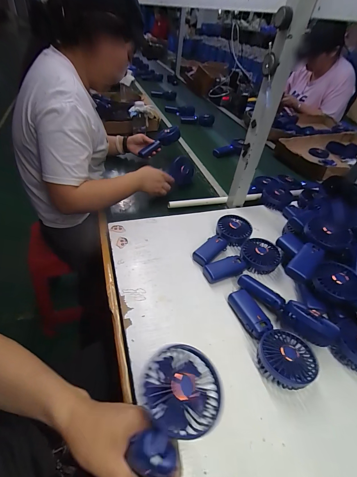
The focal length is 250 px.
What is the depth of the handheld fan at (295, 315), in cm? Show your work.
Edge pixels: (239, 277), (335, 342)
Physical size ≈ 22.0 cm
Size in pixels = √((335 − 239)² + (342 − 277)²) = 116 px
Depth = focal length × physical size / size in pixels = 250 × 22.0 / 116 = 47.4 cm
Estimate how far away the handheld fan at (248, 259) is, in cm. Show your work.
Edge pixels: (202, 268), (281, 254)
Physical size ≈ 18.2 cm
Size in pixels = √((281 − 202)² + (268 − 254)²) = 80 px
Depth = focal length × physical size / size in pixels = 250 × 18.2 / 80 = 56.9 cm
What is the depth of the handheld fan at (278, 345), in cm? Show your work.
Edge pixels: (227, 300), (316, 377)
Physical size ≈ 21.0 cm
Size in pixels = √((316 − 227)² + (377 − 300)²) = 118 px
Depth = focal length × physical size / size in pixels = 250 × 21.0 / 118 = 44.5 cm
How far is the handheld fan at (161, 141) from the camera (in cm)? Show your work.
Edge pixels: (137, 155), (180, 130)
Physical size ≈ 19.1 cm
Size in pixels = √((180 − 137)² + (155 − 130)²) = 50 px
Depth = focal length × physical size / size in pixels = 250 × 19.1 / 50 = 95.5 cm
